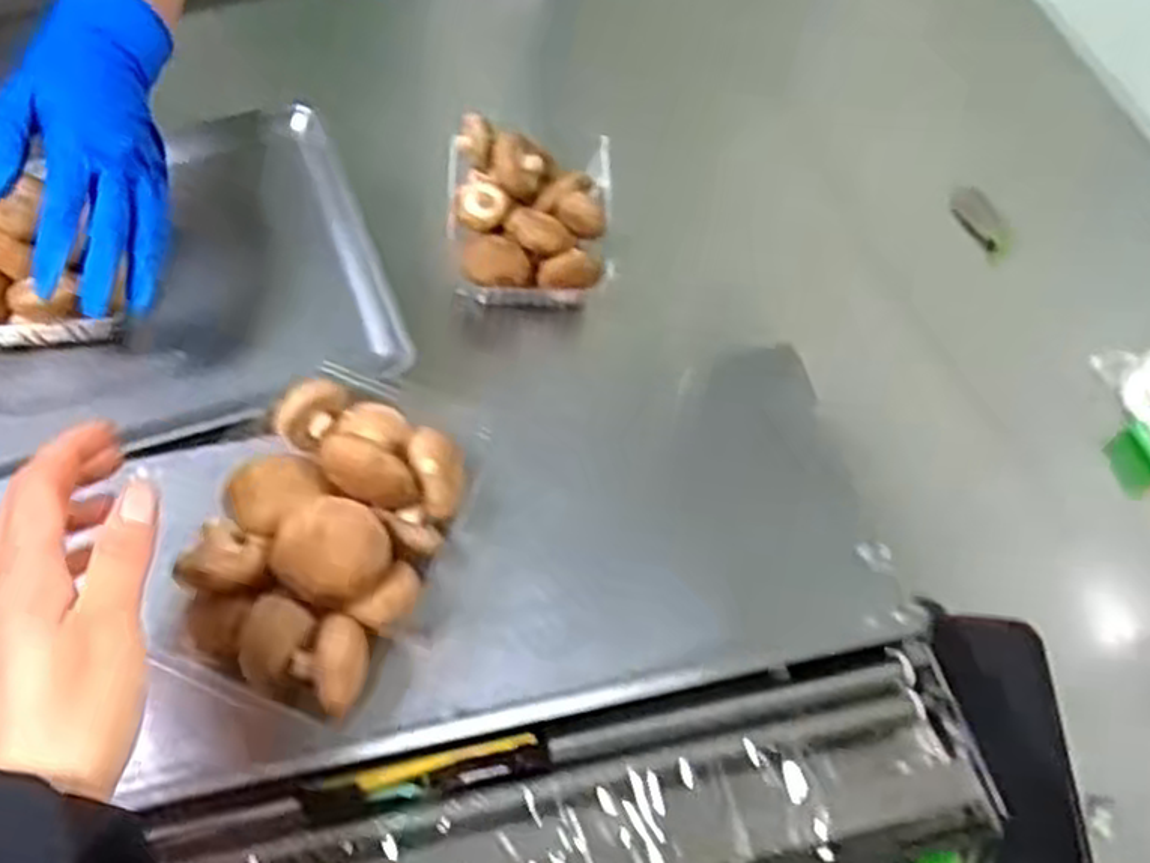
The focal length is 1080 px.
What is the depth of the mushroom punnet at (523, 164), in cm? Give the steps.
Opposite edges: (481, 115), (482, 304)
Actual size ≈ 14.6 cm
Apparent size = √((482 - 481)² + (304 - 115)²) = 189 px
Distance from the camera = focal length · actual size / apparent size = 1080 · 14.6 / 189 = 83.4 cm
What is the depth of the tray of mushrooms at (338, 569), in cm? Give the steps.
Opposite edges: (389, 404), (238, 690)
Actual size ≈ 15.3 cm
Apparent size = √((389 - 238)² + (690 - 404)²) = 323 px
Distance from the camera = focal length · actual size / apparent size = 1080 · 15.3 / 323 = 51.2 cm
